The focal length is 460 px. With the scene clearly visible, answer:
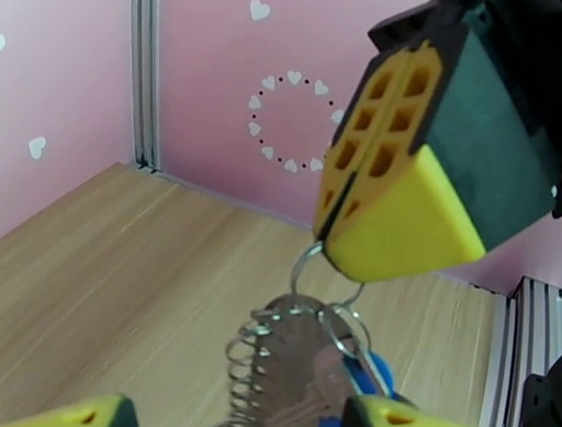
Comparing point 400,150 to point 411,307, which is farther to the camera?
point 411,307

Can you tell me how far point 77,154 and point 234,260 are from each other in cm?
33.4

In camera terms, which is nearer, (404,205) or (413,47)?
(404,205)

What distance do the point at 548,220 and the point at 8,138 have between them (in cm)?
82.2

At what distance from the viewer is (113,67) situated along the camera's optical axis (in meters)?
0.73

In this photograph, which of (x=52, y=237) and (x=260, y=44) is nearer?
(x=52, y=237)

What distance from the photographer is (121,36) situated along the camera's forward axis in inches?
28.37

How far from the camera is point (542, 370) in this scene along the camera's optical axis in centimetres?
51.1

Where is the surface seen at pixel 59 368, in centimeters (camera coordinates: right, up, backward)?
(-23.9, -17.4, -44.2)

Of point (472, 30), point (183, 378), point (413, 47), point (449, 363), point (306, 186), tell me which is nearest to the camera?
point (472, 30)

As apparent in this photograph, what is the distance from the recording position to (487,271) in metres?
0.70

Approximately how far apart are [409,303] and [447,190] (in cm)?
53.0

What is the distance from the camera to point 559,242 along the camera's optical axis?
0.63m

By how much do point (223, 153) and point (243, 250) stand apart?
9.21 inches

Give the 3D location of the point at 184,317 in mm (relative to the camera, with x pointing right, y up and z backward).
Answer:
(-113, -126, -535)

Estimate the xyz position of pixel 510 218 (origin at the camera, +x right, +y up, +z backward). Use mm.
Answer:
(61, -2, -110)

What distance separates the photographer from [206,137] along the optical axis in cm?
81.3

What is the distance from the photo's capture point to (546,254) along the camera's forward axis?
0.65 meters

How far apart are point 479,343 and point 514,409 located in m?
0.11

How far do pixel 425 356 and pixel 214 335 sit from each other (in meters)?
0.26

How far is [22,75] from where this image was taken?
560 mm

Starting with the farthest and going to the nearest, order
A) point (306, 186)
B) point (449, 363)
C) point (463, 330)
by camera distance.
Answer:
point (306, 186)
point (463, 330)
point (449, 363)

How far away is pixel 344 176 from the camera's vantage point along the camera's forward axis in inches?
5.06
